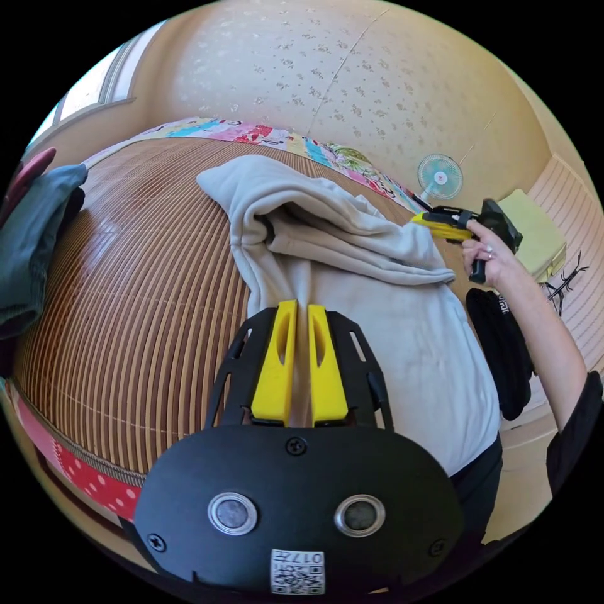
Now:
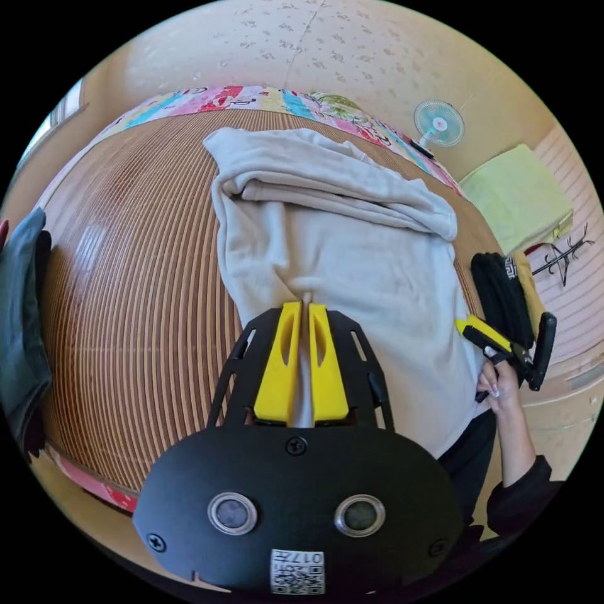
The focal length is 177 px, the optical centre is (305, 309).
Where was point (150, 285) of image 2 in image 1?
[178, 254]
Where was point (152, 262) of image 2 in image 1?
[185, 237]
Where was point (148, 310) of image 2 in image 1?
[170, 274]
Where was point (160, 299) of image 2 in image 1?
[187, 267]
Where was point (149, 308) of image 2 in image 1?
[172, 273]
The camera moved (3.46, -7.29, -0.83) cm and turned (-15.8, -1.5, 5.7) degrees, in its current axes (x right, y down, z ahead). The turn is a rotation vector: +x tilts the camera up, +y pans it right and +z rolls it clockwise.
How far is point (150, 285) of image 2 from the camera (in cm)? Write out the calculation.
Same point in image 1: (178, 254)
Lens distortion: too large to triangulate
Depth by eye ≈ 17.9 cm
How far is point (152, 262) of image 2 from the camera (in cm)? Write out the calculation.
Same point in image 1: (185, 237)
Lens distortion: too large to triangulate
Depth by eye ≈ 18.9 cm
